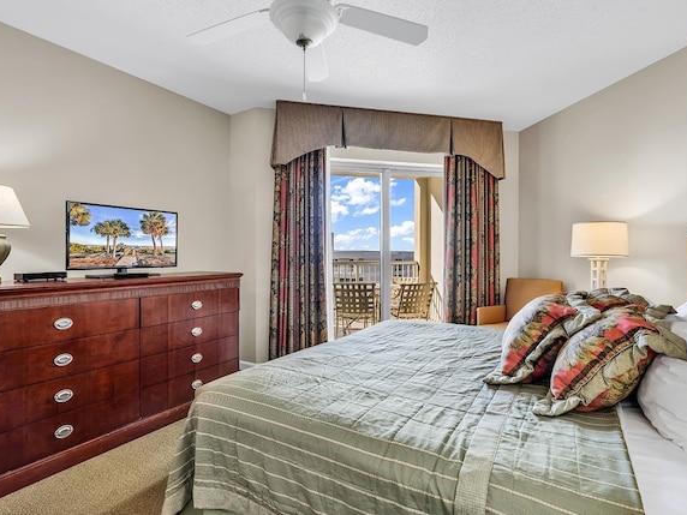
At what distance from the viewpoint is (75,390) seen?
224 cm

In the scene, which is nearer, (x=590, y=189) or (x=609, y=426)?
(x=609, y=426)

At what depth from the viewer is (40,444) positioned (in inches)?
82.5

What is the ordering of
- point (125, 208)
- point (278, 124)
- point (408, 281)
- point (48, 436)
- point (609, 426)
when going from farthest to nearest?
point (408, 281)
point (278, 124)
point (125, 208)
point (48, 436)
point (609, 426)

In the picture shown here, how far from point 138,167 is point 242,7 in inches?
63.8

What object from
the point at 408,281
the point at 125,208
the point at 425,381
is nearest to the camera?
the point at 425,381

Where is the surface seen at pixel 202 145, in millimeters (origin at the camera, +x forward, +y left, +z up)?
(3731, 1361, 1082)

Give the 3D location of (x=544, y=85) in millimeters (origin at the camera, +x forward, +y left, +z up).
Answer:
(3183, -1732, 1475)

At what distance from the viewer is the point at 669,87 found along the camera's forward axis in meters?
2.71

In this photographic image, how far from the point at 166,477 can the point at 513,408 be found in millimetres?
1886

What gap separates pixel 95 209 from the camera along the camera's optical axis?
2.82 meters

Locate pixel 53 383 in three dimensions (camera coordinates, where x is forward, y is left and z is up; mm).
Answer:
(2150, 1589, -693)

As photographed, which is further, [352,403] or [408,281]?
[408,281]

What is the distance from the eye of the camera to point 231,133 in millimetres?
3989

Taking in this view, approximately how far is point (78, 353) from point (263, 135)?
8.11 ft

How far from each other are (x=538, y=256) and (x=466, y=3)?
2.78m

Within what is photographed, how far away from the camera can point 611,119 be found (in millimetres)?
3206

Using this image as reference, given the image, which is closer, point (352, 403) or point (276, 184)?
point (352, 403)

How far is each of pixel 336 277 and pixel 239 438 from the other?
9.61 ft

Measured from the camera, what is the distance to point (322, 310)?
12.5 ft

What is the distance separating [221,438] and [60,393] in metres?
1.39

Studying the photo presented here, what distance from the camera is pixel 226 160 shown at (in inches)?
156

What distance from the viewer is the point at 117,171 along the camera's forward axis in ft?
9.99
